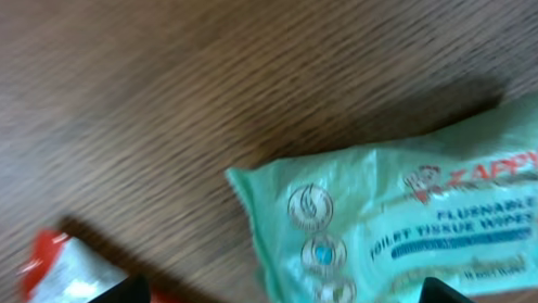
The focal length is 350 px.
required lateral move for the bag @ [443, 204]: Right.
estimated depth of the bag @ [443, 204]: 11.5 cm.
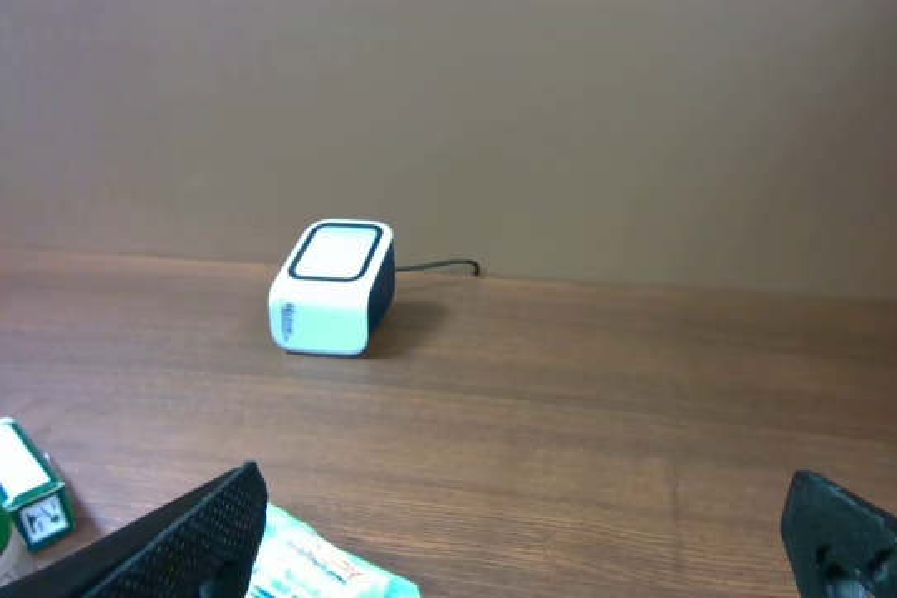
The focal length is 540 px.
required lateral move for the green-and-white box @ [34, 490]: Left.
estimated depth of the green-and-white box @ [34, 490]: 28.4 cm.
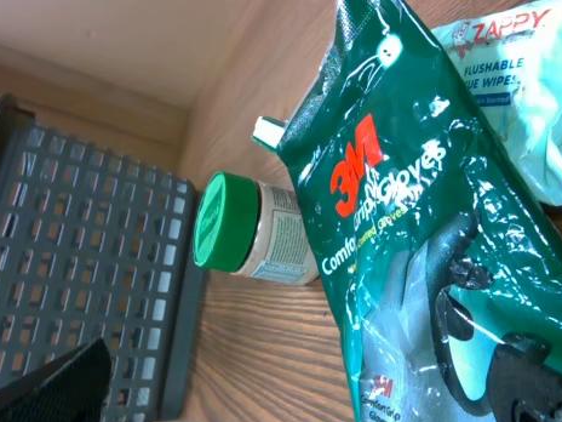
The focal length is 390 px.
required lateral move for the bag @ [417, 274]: Right.
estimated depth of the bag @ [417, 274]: 16.1 cm.
